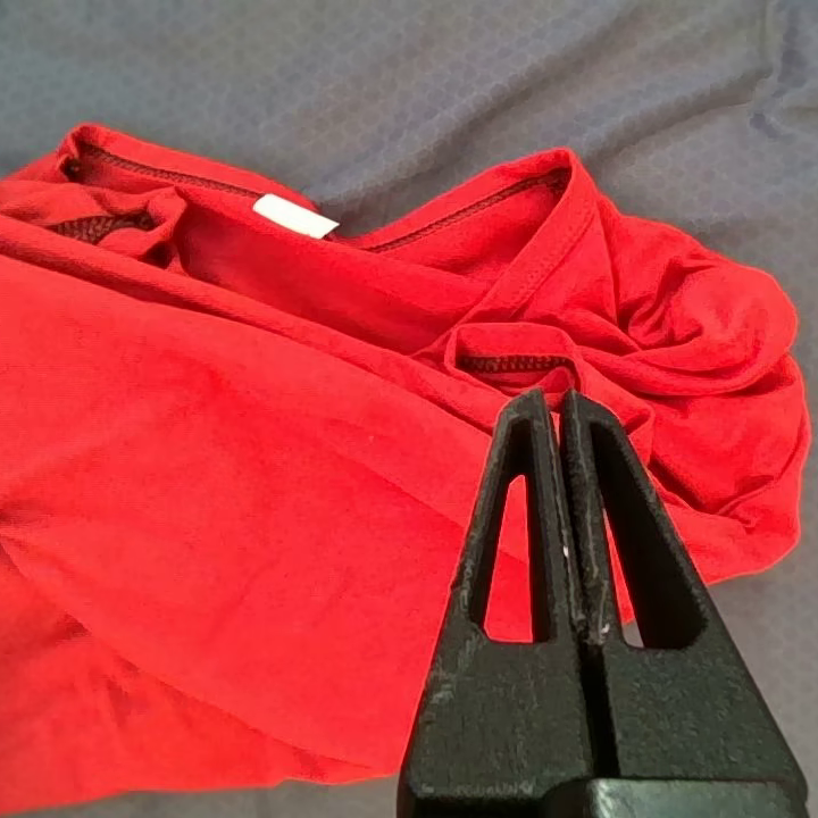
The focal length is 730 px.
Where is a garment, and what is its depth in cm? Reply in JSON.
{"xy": [135, 401], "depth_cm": 24.0}
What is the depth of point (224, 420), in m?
0.25
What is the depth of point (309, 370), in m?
0.24
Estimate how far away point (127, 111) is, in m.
0.31
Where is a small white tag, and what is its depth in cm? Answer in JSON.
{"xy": [277, 208], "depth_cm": 28.3}
